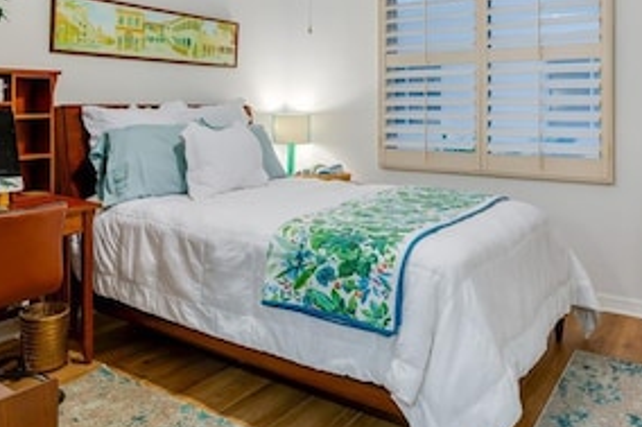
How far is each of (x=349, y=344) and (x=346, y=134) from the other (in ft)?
9.26

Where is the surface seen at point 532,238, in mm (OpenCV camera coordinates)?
(937, 82, 2903)

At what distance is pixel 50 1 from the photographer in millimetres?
3312

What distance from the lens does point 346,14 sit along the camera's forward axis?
481 cm

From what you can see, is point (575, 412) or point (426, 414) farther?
point (575, 412)

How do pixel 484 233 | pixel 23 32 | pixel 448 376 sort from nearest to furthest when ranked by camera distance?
1. pixel 448 376
2. pixel 484 233
3. pixel 23 32

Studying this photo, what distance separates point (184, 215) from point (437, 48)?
7.92 ft

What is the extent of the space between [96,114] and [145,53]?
2.23 ft

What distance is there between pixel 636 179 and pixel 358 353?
2.47 meters

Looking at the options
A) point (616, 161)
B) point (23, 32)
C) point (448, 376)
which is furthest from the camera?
point (616, 161)

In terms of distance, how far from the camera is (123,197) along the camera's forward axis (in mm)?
3255

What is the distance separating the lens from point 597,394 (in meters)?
3.00

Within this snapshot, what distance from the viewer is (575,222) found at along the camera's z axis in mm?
4142

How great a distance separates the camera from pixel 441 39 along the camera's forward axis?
14.3 ft

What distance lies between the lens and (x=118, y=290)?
3.18 metres

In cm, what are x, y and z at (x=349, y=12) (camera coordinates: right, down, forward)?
(22, -164, 479)

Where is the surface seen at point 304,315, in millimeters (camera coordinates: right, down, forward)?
(-76, 369, 2491)

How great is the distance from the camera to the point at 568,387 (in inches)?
120

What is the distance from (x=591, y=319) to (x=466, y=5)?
7.08 ft

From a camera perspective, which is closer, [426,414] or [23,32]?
[426,414]

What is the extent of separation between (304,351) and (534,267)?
3.62 feet

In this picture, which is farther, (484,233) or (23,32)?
(23,32)

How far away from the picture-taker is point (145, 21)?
3.86m
